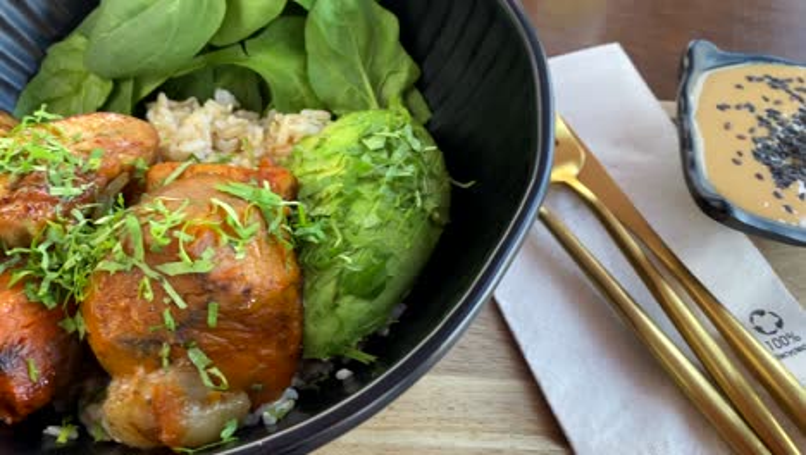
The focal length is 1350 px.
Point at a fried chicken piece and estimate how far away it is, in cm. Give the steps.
Location: (226, 343)
Endpoints: (161, 443), (236, 171)
Apparent size = sqrt((236 - 161)^2 + (443 - 171)^2) = 282 px
Actual size: about 8.5 cm
Depth = focal length * actual size / apparent size = 1350 * 8.5 / 282 = 40.7 cm
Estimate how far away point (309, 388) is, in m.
0.433
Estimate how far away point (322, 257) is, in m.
0.432
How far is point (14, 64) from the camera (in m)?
0.509
